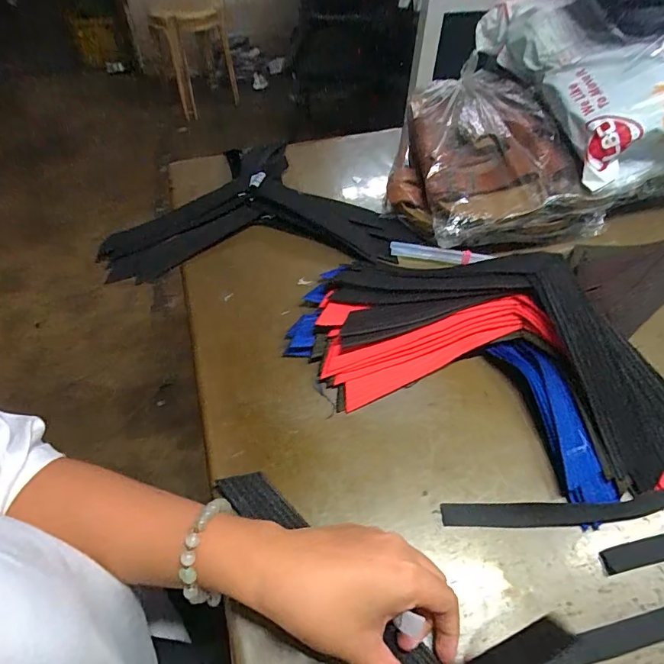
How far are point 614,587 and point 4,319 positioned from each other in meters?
0.571

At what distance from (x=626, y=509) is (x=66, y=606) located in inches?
14.41

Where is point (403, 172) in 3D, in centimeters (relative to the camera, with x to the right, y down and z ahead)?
(8.9, -19.9, 54.3)

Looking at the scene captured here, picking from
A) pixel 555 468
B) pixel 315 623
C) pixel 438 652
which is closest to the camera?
pixel 315 623

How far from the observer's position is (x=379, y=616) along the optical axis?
241 mm

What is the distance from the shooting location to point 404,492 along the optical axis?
332 mm

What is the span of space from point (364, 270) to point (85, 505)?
0.308m

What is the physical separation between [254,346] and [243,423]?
0.269 ft

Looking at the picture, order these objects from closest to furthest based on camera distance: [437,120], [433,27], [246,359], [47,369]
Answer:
[246,359], [47,369], [437,120], [433,27]

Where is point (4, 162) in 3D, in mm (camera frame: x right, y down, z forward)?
(-223, -115, 295)

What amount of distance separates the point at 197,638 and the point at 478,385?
33.4cm

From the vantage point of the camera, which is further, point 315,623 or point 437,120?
point 437,120

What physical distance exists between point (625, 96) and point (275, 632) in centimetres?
57.9

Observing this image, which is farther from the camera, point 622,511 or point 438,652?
point 622,511

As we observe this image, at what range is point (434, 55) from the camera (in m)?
1.279

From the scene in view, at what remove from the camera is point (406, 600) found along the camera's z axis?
240 mm

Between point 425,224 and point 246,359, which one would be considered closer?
point 246,359

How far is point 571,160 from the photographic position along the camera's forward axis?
1.545 ft

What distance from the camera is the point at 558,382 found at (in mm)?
371

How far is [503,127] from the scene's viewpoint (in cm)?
50.9

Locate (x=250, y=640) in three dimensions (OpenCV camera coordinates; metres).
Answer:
(-0.051, 0.195, 0.274)

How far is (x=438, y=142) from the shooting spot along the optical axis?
52.5 cm

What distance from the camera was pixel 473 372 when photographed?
0.397m
